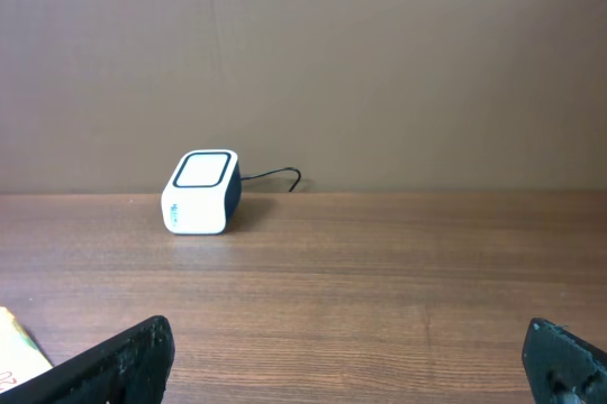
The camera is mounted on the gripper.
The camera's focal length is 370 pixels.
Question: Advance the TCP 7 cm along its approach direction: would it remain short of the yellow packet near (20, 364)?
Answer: yep

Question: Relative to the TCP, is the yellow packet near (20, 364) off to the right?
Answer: nope

